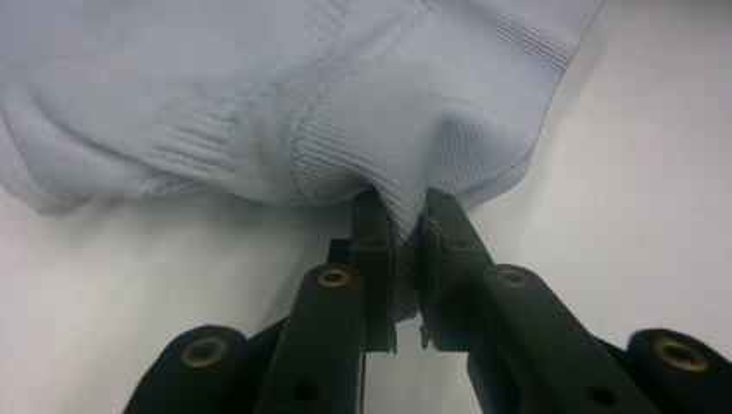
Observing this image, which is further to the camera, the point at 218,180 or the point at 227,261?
the point at 227,261

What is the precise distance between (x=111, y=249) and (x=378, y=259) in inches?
4.57

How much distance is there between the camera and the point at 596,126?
15.4cm

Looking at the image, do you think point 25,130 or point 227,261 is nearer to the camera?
point 25,130

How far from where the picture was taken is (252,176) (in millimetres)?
109

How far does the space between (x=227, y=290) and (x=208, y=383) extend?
87 millimetres

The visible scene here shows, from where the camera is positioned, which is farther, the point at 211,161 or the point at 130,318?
the point at 130,318

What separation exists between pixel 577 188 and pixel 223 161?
5.11 inches

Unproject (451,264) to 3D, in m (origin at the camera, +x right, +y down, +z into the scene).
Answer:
(0.018, 0.012, 0.078)

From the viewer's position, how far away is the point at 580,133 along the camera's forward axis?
15.4 centimetres

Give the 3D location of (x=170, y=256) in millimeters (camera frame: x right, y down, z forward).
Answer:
(-73, 18, 139)

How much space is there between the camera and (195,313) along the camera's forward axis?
13.3 cm

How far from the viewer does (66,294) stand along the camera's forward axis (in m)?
0.135

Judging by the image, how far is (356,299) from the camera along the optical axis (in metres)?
0.067

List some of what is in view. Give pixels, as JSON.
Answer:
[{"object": "garment", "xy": [259, 95]}]

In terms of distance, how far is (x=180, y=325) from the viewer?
131 mm

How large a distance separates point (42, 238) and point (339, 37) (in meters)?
0.137

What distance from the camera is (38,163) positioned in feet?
0.349
